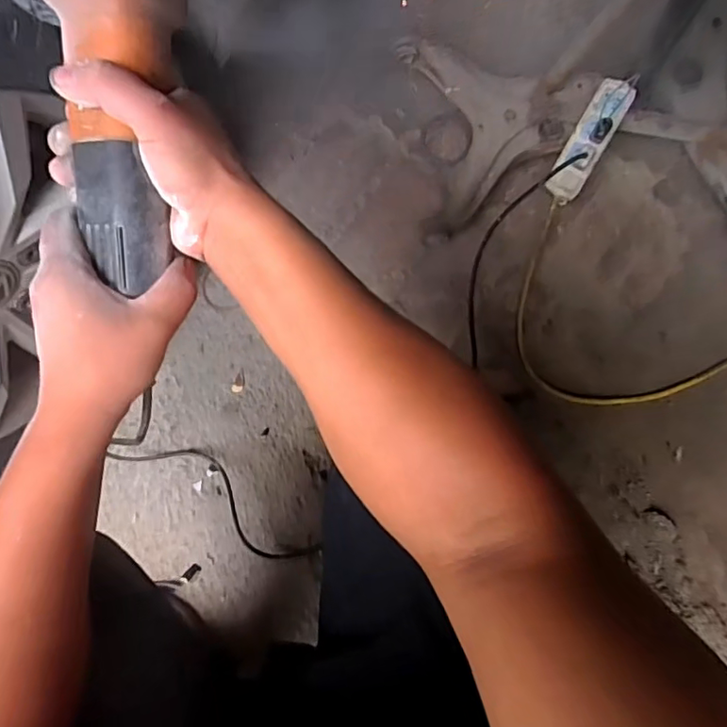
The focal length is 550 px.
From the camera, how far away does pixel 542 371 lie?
0.915 m

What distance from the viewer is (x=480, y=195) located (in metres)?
0.864

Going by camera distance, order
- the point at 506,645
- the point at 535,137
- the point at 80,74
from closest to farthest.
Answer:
the point at 506,645 → the point at 80,74 → the point at 535,137

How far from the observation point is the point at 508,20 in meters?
0.963

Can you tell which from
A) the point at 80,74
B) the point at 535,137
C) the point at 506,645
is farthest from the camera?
the point at 535,137

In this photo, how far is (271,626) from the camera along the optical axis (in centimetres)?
83.0

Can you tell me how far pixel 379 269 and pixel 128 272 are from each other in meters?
0.609

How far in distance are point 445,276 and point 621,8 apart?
1.364 feet

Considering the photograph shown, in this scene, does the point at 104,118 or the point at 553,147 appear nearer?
the point at 104,118

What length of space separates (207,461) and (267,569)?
0.615 ft

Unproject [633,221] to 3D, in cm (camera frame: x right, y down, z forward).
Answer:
(43.6, -23.1, 90.1)

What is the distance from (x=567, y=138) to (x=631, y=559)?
649mm

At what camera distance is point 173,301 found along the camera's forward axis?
34.5cm

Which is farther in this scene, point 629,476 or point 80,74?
point 629,476

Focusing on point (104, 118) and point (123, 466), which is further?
point (123, 466)

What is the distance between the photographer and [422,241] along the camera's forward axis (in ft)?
2.968

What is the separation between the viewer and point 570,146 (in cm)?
82.8

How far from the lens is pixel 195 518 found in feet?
2.807

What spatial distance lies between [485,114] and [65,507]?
2.660 ft

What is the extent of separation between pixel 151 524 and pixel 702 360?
0.891 meters

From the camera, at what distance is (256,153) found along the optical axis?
90.1 cm

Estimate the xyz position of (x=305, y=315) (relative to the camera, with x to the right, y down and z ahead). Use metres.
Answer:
(-0.035, -0.029, 0.329)

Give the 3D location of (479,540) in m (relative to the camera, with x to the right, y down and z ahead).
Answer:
(0.062, 0.094, 0.297)
